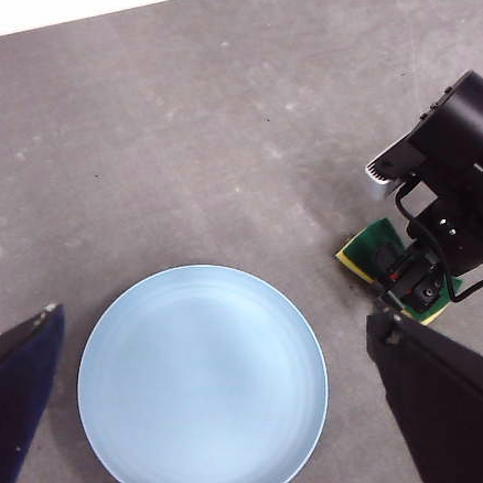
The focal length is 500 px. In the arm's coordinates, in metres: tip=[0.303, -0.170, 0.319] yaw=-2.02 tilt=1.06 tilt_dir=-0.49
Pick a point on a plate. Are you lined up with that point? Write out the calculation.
Plate: at (203, 372)
Going straight down, the gripper lands: below the picture
Error right in the picture ≈ 0.009 m
Error up in the picture ≈ 0.112 m
Picture right, in the arm's axes = (cos(yaw), sin(yaw)) = (cos(-2.02), sin(-2.02)) = (-0.434, -0.901)
Picture up, in the arm's axes = (-sin(yaw), cos(yaw)) = (0.901, -0.434)
Move = error right * picture right + error up * picture up = 0.009 * (-0.434, -0.901) + 0.112 * (0.901, -0.434) = (0.097, -0.057) m
Target = tip + move = (0.303, -0.170) + (0.097, -0.057) = (0.400, -0.227) m
Length of the move = sqrt(0.097^2 + (-0.057)^2) = 0.113 m
Lined up (within 0.02 m)? 0.113 >= 0.02, so no
